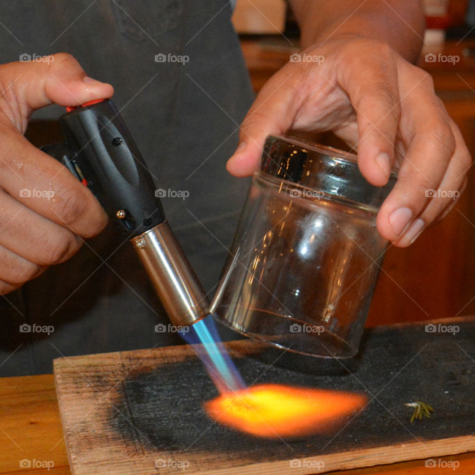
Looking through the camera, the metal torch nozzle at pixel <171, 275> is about 0.511 m away.
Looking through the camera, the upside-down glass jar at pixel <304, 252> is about 0.472 m away.
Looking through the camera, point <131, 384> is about 0.543 m away.
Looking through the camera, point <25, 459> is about 0.499 m away.
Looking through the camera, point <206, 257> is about 0.690 m away.
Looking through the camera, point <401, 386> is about 0.553 m away.
